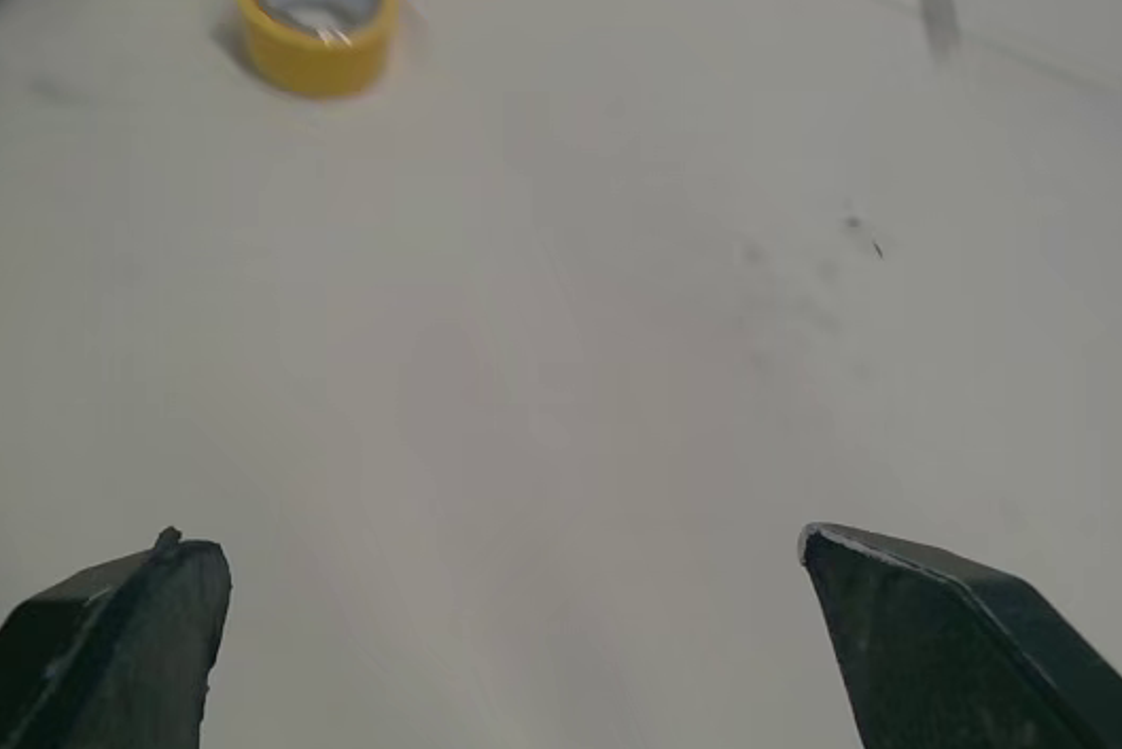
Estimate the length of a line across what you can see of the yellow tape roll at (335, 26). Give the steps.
Physical size: about 4.3 cm
Edge pixels: (242, 26), (395, 26)
Size in the image = 395 - 242 = 153 px
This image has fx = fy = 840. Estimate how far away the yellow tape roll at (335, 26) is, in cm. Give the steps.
Distance = focal length * physical size / size in the image = 840 * 4.3 / 153 = 23.6 cm
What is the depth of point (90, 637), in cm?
6.8
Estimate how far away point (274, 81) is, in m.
0.240
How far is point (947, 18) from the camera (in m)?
0.308
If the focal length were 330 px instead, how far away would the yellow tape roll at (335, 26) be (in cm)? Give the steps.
Distance = focal length * physical size / size in the image = 330 * 4.3 / 153 = 9.3 cm
